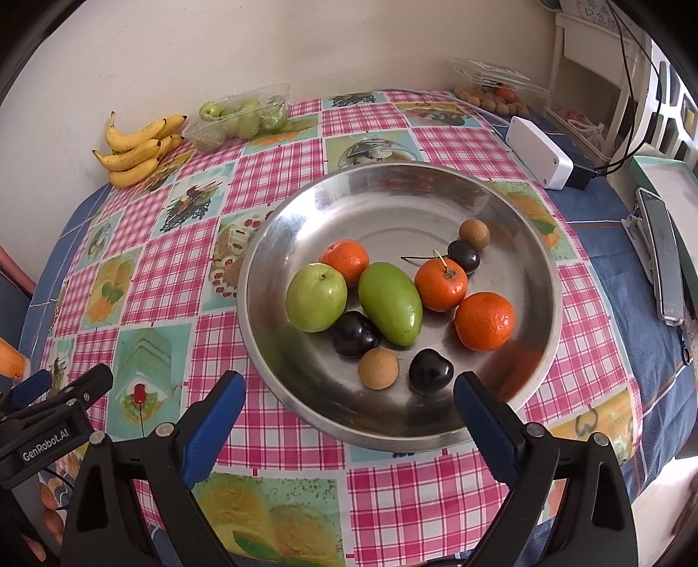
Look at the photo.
Edge to edge, the green apple at 316,294 spans 0.03m.
The true width of the green mango at 388,296 is 0.03m.
The overall length of the green mango at 388,296 works out to 0.05m.
In this image, the depth of the dark cherry at 430,374 is roughly 0.14m.
